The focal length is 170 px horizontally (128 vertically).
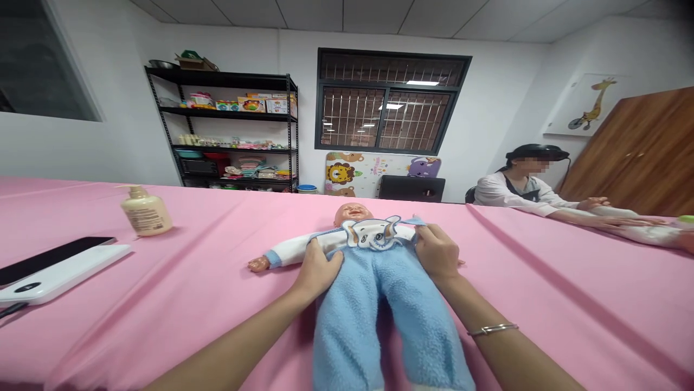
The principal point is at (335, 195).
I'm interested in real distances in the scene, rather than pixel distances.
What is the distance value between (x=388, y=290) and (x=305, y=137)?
91.96 inches

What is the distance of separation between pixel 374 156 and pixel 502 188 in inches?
60.99

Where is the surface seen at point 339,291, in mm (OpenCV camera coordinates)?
(6, 179, 243)

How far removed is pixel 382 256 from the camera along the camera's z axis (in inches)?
11.74

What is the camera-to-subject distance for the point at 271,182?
236.2cm

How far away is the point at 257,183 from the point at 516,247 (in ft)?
8.35

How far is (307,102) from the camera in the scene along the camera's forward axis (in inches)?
80.20

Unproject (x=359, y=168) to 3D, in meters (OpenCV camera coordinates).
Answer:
(0.332, -0.488, 2.373)

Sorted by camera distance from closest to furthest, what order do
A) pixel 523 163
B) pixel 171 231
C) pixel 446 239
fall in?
pixel 446 239
pixel 171 231
pixel 523 163

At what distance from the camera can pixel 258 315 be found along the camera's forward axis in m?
0.21

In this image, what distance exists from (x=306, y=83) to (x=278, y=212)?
7.377 ft

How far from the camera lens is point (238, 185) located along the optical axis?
98.21 inches

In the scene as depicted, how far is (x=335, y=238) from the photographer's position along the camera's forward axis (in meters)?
0.38

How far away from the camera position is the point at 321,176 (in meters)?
2.36

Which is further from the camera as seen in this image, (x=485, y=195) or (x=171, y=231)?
(x=485, y=195)

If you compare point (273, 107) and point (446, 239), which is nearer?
point (446, 239)

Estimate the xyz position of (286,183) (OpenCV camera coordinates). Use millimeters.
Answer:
(-654, -211, 2290)

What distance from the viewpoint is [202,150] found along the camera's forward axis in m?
2.22

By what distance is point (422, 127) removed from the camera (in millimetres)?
2474

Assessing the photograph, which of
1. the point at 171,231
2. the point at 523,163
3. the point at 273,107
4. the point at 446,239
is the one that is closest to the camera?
the point at 446,239

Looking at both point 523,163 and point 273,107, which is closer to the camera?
point 523,163

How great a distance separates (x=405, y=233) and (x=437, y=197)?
279.3cm

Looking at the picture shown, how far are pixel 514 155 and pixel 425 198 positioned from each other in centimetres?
166.7
